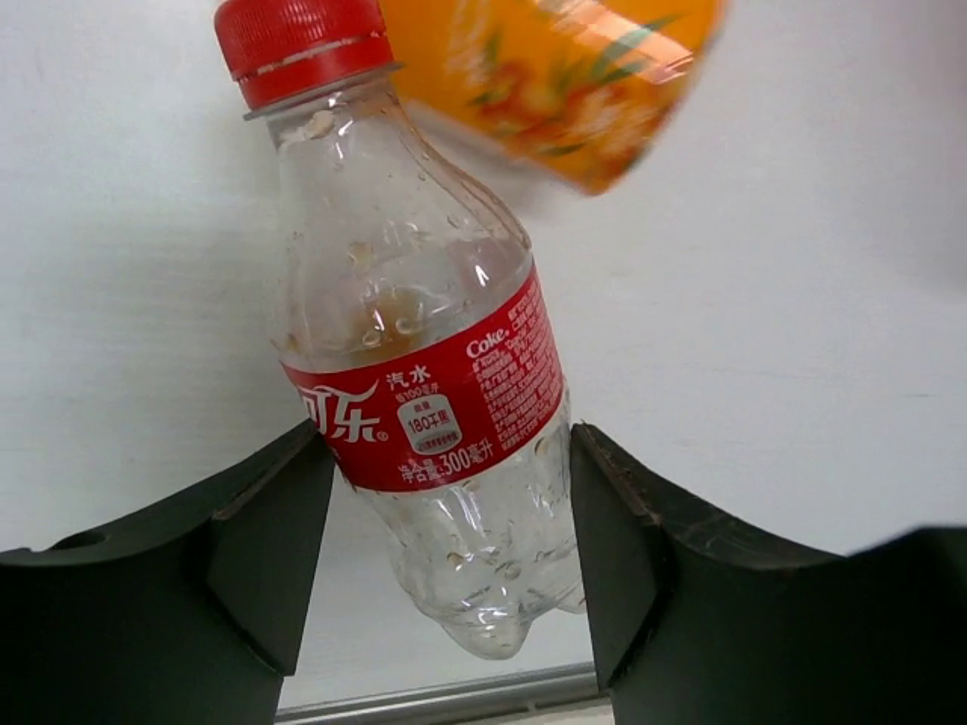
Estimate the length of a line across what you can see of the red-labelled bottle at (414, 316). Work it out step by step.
Physical span ~ 5.6 cm
Edge pixels: (279, 352), (538, 285)
Span in pixels = sqrt((538 - 279)**2 + (352 - 285)**2) = 268 px
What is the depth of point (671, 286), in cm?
23.7
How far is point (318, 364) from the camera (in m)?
0.12
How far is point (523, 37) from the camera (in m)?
0.13
